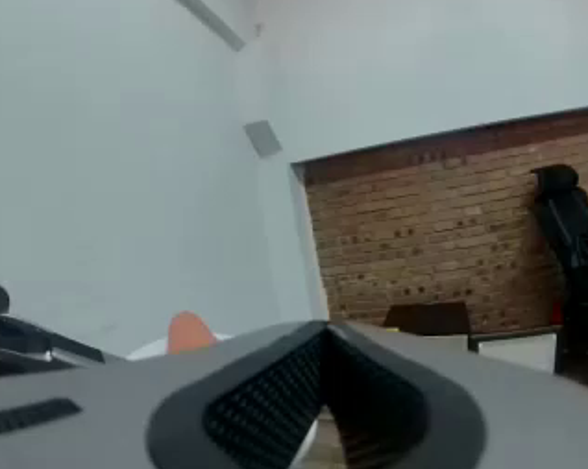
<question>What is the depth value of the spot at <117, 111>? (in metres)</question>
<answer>Roughly 0.713 metres.</answer>
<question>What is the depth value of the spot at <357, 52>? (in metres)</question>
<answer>Roughly 1.334 metres.</answer>
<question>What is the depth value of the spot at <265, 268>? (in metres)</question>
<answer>Roughly 1.509 metres.</answer>
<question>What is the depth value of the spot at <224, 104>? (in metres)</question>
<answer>Roughly 1.274 metres.</answer>
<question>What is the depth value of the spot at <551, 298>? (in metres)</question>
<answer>Roughly 1.255 metres.</answer>
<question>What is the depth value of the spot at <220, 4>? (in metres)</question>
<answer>Roughly 1.123 metres.</answer>
